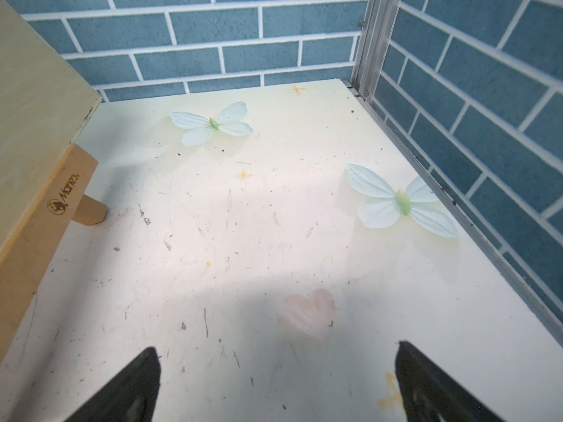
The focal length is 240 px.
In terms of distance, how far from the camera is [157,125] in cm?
31.2

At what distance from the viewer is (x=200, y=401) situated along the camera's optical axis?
0.13 metres

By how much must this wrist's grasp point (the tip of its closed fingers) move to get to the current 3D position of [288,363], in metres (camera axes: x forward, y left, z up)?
(0.055, -0.007, -0.037)

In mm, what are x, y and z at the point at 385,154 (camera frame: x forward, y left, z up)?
(286, -121, 61)

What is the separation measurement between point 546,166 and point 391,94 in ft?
0.79

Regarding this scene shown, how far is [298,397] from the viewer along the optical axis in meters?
0.14

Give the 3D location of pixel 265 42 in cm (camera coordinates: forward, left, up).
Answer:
(36.3, 2.4, 23.6)

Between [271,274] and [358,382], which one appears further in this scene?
[271,274]

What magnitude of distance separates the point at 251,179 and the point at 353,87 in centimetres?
29.0

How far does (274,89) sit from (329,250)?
28.6cm

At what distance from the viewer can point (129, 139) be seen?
0.957 ft

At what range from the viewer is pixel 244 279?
183mm

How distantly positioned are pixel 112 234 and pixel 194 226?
2.85 inches

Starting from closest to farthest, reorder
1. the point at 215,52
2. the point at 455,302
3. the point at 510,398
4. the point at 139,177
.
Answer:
the point at 510,398
the point at 455,302
the point at 139,177
the point at 215,52

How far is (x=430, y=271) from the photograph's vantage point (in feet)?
0.64

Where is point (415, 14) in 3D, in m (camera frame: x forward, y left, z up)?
(0.335, -0.179, 0.246)

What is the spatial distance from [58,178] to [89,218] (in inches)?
2.10

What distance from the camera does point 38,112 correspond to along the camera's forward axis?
0.565 feet

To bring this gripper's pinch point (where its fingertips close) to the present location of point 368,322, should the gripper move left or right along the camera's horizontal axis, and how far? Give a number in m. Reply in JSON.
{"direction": "right", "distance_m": 0.064}

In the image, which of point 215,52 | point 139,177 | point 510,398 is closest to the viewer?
point 510,398

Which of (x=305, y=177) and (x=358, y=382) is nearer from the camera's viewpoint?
(x=358, y=382)

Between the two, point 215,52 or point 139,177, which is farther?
point 215,52

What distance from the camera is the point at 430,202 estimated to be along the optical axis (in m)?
0.24

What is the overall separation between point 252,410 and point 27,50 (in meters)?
0.29

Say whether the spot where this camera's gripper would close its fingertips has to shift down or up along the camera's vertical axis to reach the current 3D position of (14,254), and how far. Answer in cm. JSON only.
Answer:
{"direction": "up", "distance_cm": 3.2}

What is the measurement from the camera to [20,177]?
0.15 metres

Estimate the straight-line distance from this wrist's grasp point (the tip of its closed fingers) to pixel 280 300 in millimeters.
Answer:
81
